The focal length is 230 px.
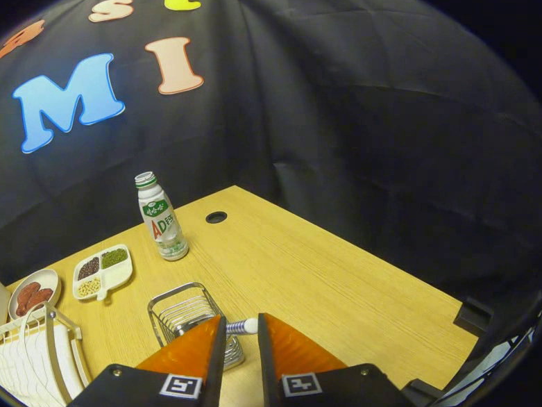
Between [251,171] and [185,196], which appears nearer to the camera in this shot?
[185,196]

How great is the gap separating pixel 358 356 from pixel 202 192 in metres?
0.77

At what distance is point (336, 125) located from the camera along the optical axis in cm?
66.5

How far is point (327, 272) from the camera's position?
0.33 meters

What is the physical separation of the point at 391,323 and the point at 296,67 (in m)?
0.85

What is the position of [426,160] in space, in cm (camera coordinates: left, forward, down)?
(-43.6, 51.7, -15.0)

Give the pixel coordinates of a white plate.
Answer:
[62,366]

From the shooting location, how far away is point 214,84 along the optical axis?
0.74 metres

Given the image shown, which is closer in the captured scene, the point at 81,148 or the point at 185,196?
the point at 81,148

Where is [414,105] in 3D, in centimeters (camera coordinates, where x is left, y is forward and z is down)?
(-40.3, 47.7, -32.0)

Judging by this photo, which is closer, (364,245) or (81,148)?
(81,148)

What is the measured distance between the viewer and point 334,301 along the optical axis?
10.67 inches

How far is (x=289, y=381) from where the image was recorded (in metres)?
0.06

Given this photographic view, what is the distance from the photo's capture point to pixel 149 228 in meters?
0.36

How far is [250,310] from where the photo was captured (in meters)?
0.28

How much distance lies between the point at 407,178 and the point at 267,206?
1.373 feet

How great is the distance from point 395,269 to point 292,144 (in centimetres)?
61.9

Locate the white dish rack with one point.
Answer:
(23, 358)

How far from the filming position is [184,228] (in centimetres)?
51.8

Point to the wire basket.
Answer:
(187, 312)
